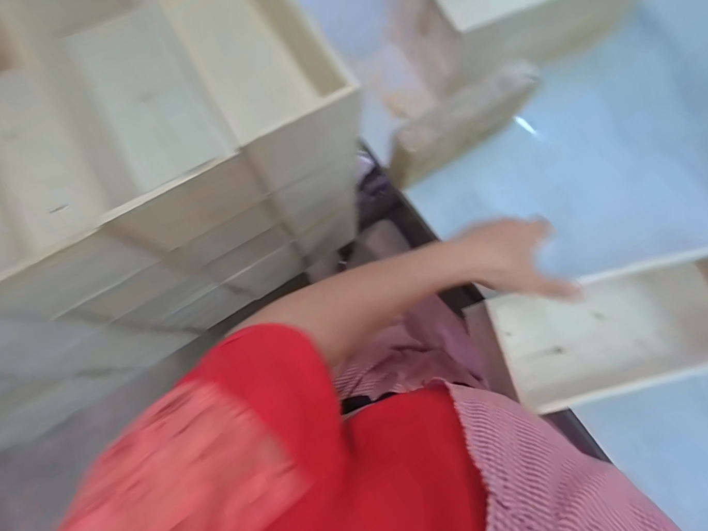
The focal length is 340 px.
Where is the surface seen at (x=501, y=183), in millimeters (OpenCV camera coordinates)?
(223, -125, 516)

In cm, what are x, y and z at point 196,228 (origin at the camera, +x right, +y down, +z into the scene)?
(-16.5, -3.9, 35.5)

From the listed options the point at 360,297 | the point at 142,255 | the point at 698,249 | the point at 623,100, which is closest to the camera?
the point at 360,297

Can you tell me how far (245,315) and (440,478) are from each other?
654mm

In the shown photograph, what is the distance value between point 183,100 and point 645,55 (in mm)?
685

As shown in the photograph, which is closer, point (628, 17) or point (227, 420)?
point (227, 420)

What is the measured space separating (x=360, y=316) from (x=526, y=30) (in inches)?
21.33

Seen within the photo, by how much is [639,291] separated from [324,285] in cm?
44.7

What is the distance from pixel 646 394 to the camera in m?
0.423

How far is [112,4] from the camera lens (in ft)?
1.230

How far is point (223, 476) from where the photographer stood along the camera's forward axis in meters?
0.121

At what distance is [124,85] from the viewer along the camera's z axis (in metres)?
0.398

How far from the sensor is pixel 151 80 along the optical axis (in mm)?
410

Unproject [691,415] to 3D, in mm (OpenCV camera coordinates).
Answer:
(415, 184, 418)

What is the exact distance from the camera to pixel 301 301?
0.288 m

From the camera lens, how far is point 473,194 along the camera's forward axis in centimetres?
53.0

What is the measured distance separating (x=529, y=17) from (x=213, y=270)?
61.5 cm

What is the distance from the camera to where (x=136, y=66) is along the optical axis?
15.76 inches

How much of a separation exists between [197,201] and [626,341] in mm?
551

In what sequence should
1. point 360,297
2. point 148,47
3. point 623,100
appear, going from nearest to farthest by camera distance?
point 360,297 < point 148,47 < point 623,100

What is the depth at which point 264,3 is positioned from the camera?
40.5 centimetres

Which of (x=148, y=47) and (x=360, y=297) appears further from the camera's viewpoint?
(x=148, y=47)

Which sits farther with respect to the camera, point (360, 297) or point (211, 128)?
point (211, 128)
